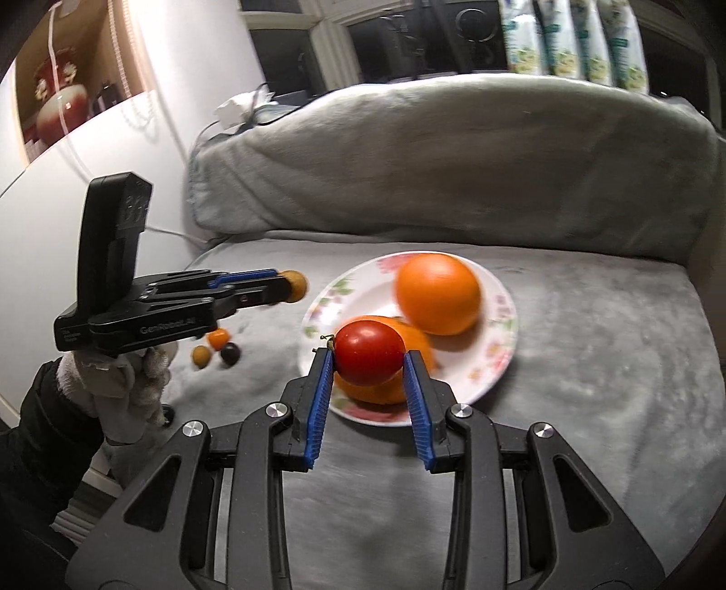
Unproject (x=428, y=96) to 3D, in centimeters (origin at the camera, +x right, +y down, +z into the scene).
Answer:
(6.3, -18.9, 22.7)

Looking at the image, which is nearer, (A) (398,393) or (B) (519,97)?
(A) (398,393)

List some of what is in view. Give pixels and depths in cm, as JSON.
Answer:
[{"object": "red tomato", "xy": [370, 353], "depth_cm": 11.2}, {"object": "oranges", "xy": [438, 292], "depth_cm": 19.7}]

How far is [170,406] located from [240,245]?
0.336 metres

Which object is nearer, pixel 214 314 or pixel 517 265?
pixel 214 314

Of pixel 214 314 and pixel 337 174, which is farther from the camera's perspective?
pixel 337 174

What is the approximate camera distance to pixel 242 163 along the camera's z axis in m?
0.383

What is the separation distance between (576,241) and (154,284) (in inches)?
16.42

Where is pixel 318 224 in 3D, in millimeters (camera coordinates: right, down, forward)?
(-71, -94, 415)

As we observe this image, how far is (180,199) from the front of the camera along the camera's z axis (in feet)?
1.529

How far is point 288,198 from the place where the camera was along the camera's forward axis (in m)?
0.388

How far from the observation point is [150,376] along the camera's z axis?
0.503 feet

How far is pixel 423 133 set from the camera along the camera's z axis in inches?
9.83

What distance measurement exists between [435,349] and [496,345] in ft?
0.173

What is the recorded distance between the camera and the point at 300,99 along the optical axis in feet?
1.306

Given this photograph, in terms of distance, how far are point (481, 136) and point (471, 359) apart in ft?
0.685

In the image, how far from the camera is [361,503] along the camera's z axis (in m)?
0.142

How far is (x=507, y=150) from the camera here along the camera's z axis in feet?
0.746
